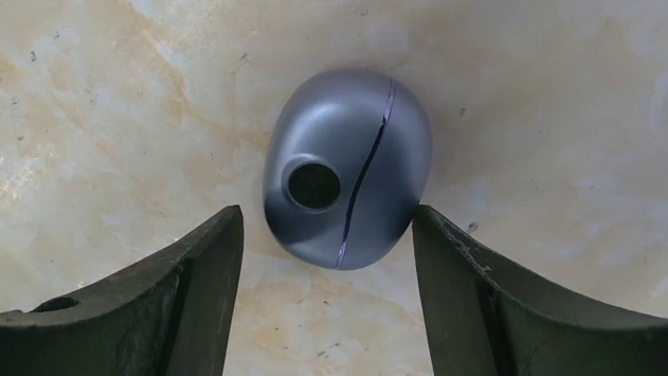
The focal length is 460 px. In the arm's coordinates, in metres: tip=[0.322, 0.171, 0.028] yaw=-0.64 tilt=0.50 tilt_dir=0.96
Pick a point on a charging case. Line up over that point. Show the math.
Charging case: pixel (348, 167)
Going straight down, the gripper lands at: (327, 214)
Error right in the image ≈ 0.006 m
Error up in the image ≈ 0.022 m
Image right, in the arm's axes = (cos(yaw), sin(yaw)) = (cos(-0.64), sin(-0.64)) = (0.802, -0.597)
Image up, in the arm's axes = (-sin(yaw), cos(yaw)) = (0.597, 0.802)
Move = error right × image right + error up × image up = 0.006 × (0.802, -0.597) + 0.022 × (0.597, 0.802) = (0.018, 0.014) m
New position = tip + move = (0.322, 0.171) + (0.018, 0.014) = (0.340, 0.185) m
Distance to move = √(0.018² + 0.014²) = 0.023 m
Lined up before the move (within 0.02 m)? 0.023 ≥ 0.02, so no
